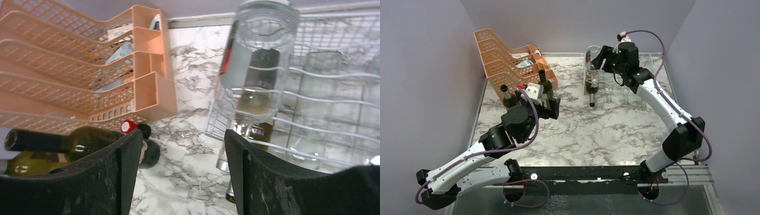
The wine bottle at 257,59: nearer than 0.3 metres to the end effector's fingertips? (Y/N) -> Y.
